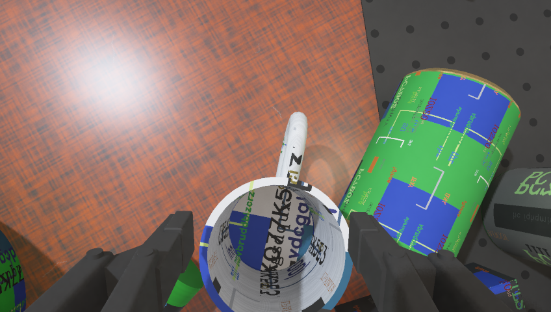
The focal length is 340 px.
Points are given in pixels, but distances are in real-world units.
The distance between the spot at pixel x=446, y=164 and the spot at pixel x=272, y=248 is 0.13 m.
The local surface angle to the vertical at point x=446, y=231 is 71°.
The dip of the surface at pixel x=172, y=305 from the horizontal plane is 44°.
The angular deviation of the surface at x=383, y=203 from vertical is 49°.
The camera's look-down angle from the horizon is 85°.
